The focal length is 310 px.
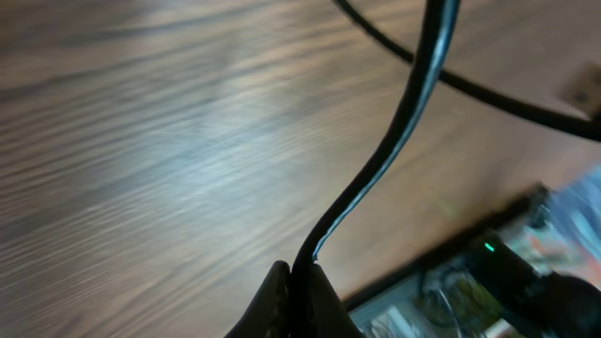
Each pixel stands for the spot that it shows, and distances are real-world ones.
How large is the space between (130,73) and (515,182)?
0.472 m

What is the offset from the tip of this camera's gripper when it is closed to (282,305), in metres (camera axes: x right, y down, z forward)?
(-0.003, -0.004, -0.029)

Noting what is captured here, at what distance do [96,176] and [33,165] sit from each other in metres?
0.027

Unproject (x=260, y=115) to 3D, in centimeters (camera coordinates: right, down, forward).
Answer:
(-2.5, -3.3, 18.7)

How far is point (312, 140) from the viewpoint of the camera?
217mm

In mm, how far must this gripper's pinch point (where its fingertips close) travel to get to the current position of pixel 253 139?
117

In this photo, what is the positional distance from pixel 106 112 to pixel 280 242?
0.556 ft

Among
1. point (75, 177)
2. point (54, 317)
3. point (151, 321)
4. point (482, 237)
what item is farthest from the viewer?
point (482, 237)

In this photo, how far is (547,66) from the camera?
292mm

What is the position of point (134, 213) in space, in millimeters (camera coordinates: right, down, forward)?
(-103, 27, 188)

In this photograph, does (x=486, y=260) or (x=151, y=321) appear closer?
(x=151, y=321)

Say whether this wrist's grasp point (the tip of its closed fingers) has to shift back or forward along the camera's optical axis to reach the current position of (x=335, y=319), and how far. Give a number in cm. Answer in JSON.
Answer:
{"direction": "back", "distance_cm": 3.5}

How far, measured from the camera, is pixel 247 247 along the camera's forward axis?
25.2 centimetres

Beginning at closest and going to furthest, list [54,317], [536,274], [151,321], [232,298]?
[54,317] → [151,321] → [232,298] → [536,274]

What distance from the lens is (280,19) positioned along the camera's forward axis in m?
0.160

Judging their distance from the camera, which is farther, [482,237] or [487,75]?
[482,237]

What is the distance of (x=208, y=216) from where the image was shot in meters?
0.216

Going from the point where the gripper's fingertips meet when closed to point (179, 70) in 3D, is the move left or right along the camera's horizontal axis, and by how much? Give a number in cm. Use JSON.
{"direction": "left", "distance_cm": 6.0}

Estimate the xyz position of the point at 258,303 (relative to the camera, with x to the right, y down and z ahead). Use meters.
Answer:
(-0.009, 0.029, 0.066)

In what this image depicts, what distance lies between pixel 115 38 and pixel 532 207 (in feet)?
1.799

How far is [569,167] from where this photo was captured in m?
0.478

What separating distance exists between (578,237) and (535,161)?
735 millimetres

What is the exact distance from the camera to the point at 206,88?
0.537 ft

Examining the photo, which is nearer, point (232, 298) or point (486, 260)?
point (232, 298)

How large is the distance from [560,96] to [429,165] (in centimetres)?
18.2

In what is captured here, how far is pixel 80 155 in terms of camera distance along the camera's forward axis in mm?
155

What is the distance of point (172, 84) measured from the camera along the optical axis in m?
0.155
